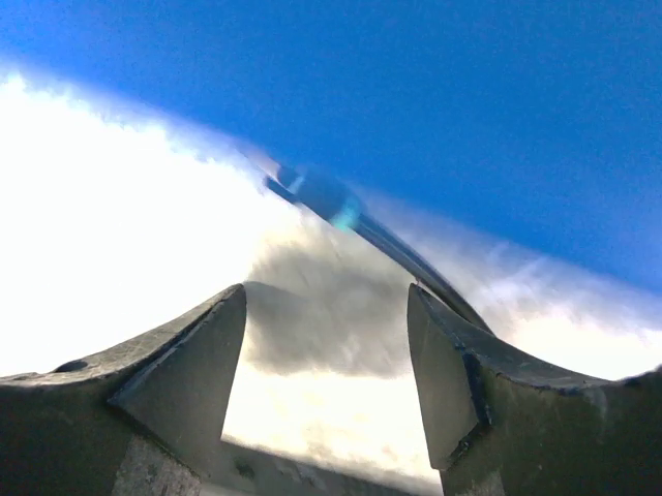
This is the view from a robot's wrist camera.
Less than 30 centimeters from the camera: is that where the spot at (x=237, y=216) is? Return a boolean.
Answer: true
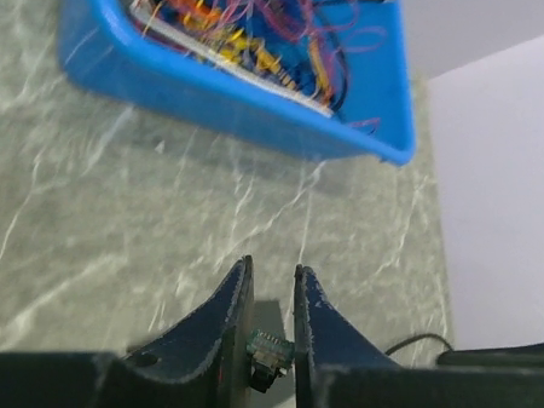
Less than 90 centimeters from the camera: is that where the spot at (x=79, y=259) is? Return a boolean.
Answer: true
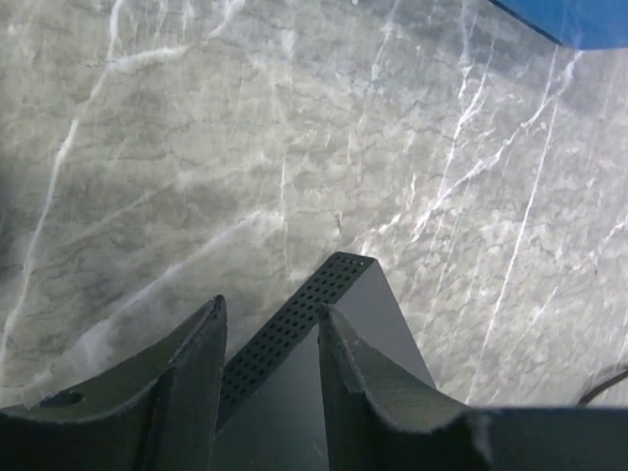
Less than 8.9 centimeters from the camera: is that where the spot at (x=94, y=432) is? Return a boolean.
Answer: true
